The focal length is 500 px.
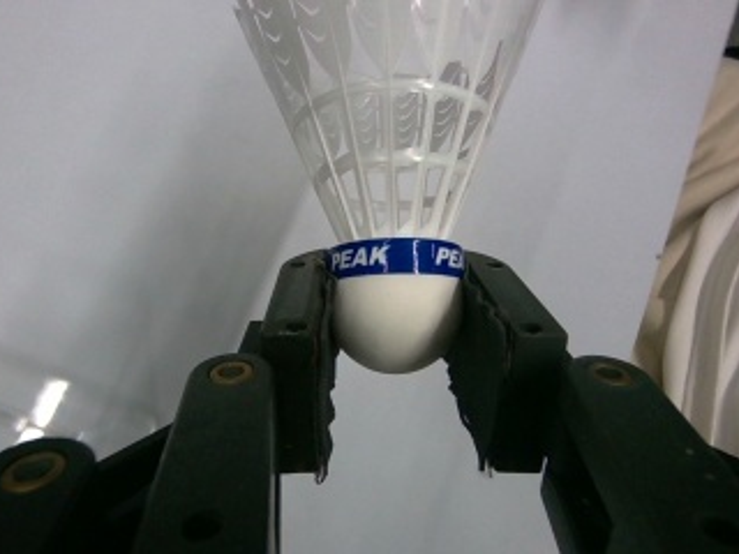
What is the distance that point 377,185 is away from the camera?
93 mm

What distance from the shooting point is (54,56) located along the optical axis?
0.229m

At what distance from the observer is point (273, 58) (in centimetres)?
9.4

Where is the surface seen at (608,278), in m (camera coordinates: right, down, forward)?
(0.118, 0.001, 0.253)

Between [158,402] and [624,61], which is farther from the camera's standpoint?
[624,61]

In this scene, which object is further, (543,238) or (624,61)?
(624,61)

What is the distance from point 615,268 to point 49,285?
267 millimetres

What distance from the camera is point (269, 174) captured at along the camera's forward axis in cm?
23.6

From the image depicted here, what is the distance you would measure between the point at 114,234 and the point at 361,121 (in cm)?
17.6

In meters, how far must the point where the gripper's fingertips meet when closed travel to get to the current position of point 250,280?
0.130

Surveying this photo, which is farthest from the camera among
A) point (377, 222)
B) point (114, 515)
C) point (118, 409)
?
point (118, 409)

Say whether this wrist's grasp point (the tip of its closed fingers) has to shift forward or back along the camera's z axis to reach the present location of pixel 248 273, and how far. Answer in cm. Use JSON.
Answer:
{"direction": "forward", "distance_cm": 11.5}

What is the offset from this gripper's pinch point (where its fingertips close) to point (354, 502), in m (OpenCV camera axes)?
(-0.011, 0.093, 0.108)

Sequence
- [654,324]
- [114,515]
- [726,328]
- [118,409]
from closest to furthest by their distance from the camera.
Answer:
[114,515] < [118,409] < [726,328] < [654,324]

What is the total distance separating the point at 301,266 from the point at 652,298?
0.898 ft

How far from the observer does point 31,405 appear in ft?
0.679

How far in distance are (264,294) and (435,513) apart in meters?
0.125

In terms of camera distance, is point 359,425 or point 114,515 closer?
point 114,515

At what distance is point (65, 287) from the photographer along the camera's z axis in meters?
0.215

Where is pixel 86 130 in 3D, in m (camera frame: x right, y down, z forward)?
(-0.133, -0.069, 0.226)

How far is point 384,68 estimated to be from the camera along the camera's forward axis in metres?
0.086

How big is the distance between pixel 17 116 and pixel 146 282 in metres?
0.100

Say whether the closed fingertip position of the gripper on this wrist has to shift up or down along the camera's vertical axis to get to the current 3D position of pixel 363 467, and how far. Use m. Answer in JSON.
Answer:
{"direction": "down", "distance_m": 0.079}

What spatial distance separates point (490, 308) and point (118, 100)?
22.0 centimetres

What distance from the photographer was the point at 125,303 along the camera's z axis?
0.717 feet

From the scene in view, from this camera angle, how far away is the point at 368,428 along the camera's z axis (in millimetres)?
227

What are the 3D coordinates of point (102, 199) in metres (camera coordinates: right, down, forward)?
(-0.123, -0.036, 0.223)
